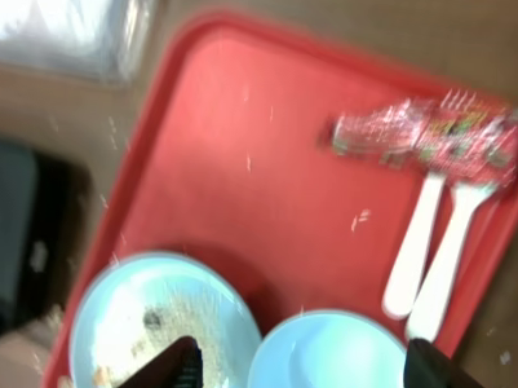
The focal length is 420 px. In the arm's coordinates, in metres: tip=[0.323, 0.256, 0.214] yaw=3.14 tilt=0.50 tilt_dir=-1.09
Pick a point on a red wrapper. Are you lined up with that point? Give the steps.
Red wrapper: at (429, 136)
Spot straight below the gripper: (377, 254)
Gap right in the picture: about 0.036 m
Gap up in the picture: about 0.084 m
Picture right, in the arm's axes = (cos(yaw), sin(yaw)) = (cos(3.14), sin(3.14)) = (-1.000, 0.002)
Picture up, in the arm's axes = (-sin(yaw), cos(yaw)) = (-0.002, -1.000)
Move = gap right * picture right + gap up * picture up = 0.036 * (-1.000, 0.002) + 0.084 * (-0.002, -1.000) = (-0.036, -0.084) m
Target = tip + move = (0.323, 0.256) + (-0.036, -0.084) = (0.287, 0.172) m
Distance to move = sqrt((-0.036)^2 + (-0.084)^2) = 0.091 m
Lined up (within 0.02 m)? 0.091 >= 0.02, so no
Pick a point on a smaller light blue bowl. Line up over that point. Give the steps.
Smaller light blue bowl: at (332, 373)
Spot straight below the gripper: (377, 254)
Gap right in the picture: about -0.033 m
Gap up in the picture: about -0.089 m
Picture right, in the arm's axes = (cos(yaw), sin(yaw)) = (cos(3.14), sin(3.14)) = (-1.000, 0.002)
Picture up, in the arm's axes = (-sin(yaw), cos(yaw)) = (-0.002, -1.000)
Move = gap right * picture right + gap up * picture up = -0.033 * (-1.000, 0.002) + (-0.089) * (-0.002, -1.000) = (0.033, 0.089) m
Target = tip + move = (0.323, 0.256) + (0.033, 0.089) = (0.356, 0.345) m
Distance to move = sqrt(0.033^2 + 0.089^2) = 0.095 m
Lined up before the move (within 0.02 m)? 0.095 >= 0.02, so no
